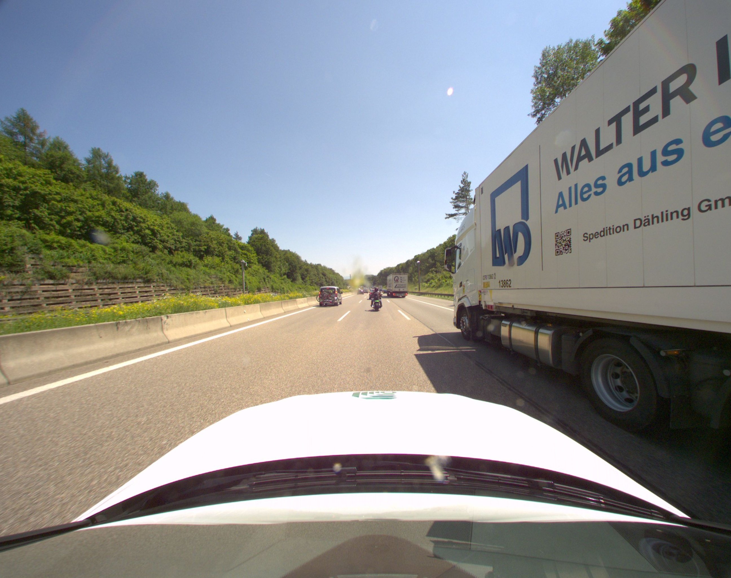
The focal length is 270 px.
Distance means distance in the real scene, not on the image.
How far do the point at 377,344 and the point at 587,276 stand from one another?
16.8 feet

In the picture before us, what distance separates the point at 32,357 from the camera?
5.04 m

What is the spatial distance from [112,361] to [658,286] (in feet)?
30.6

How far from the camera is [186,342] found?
8425 millimetres

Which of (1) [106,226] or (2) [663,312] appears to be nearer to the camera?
(2) [663,312]

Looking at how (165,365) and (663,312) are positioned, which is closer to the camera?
(663,312)

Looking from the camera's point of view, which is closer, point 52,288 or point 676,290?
point 676,290

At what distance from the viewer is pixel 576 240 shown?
3.44 m

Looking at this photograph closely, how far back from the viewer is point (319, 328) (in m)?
11.1

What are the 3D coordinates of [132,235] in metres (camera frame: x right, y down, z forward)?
(-34.56, -7.48, 39.73)

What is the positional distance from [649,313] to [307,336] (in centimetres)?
805

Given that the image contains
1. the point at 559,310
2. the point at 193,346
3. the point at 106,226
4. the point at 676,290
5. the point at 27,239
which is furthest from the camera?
the point at 106,226

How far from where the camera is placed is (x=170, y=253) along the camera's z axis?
48.5m

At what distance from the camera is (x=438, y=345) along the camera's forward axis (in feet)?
23.6

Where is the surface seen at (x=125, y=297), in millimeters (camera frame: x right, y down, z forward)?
(-28881, 1220, 32295)

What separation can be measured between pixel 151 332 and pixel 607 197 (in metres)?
10.3

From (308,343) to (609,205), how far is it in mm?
6965

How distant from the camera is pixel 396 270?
1741 inches

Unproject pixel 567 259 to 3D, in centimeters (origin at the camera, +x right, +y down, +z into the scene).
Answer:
(259, -37, 360)

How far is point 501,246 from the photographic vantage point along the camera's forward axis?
216 inches

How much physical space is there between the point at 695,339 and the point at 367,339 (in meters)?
6.64

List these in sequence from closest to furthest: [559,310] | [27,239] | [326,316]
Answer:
[559,310] → [326,316] → [27,239]

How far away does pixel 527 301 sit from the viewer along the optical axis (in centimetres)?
457
